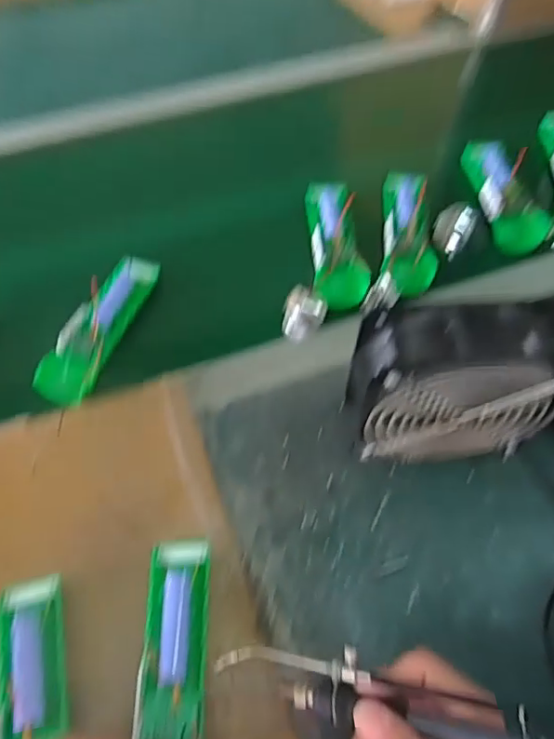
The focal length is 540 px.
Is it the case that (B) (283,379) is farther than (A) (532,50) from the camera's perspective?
No

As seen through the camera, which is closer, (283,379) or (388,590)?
(388,590)

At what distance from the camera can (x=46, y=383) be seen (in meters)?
0.482

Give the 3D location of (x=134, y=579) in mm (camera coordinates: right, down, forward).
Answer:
(-106, 156, 406)

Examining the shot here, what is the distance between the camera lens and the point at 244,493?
1.448ft

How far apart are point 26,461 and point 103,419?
2.71 inches

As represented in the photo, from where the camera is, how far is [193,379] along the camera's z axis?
49.6cm

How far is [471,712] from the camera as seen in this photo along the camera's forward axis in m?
0.288

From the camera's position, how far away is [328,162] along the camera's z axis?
1.260 m

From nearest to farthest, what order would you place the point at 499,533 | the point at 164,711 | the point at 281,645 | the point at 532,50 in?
1. the point at 164,711
2. the point at 281,645
3. the point at 499,533
4. the point at 532,50

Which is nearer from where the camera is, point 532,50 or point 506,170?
point 506,170

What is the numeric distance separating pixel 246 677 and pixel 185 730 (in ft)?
0.176

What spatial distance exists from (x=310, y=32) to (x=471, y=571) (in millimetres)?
867

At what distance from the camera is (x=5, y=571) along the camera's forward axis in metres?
0.401

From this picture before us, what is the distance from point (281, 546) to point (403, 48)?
0.640m

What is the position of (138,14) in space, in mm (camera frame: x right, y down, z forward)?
(-225, -575, 884)

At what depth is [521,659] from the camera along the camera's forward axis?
1.251 feet

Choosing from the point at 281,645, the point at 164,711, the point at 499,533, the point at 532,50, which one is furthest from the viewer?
the point at 532,50

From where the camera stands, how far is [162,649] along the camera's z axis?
0.354 m

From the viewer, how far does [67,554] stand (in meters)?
0.415

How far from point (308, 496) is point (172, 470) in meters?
0.113

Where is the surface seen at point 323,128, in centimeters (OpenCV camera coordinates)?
(10.6, -54.5, 123.5)

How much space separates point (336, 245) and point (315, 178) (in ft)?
2.685
